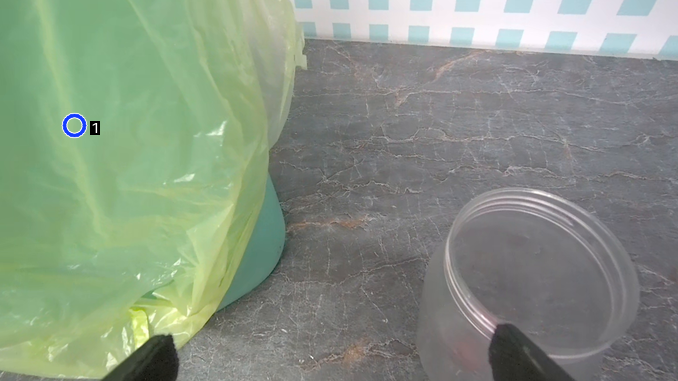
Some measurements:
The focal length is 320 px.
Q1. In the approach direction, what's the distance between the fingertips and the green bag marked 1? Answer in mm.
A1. 39

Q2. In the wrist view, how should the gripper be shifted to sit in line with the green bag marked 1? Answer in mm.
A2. 85 to the left, 55 up

